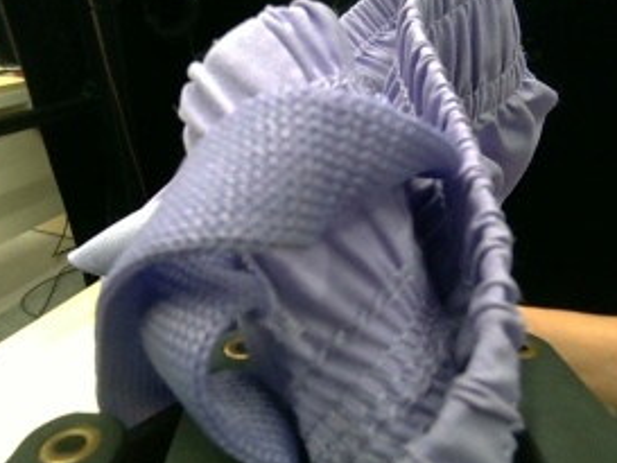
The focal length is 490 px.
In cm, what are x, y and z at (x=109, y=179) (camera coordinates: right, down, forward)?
(-62.5, -16.3, 153.9)

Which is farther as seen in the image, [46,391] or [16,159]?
[16,159]

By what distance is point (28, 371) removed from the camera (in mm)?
484

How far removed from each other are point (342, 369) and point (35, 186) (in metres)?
1.814

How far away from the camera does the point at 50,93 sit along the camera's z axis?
49.26 inches

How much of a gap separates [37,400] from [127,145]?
45.91 inches

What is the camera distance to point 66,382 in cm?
47.3

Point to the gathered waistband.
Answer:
[335,195]

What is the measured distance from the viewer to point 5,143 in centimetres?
152.9

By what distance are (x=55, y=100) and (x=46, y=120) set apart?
62 millimetres

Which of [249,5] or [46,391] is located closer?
[46,391]

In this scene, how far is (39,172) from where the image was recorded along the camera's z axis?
1632 mm

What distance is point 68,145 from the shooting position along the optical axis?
4.600 ft

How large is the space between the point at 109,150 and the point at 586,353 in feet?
4.729

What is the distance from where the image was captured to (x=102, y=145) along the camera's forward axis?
1491mm

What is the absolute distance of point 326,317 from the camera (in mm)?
61

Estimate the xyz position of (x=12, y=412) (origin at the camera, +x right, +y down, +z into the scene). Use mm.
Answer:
(-269, 164, 438)
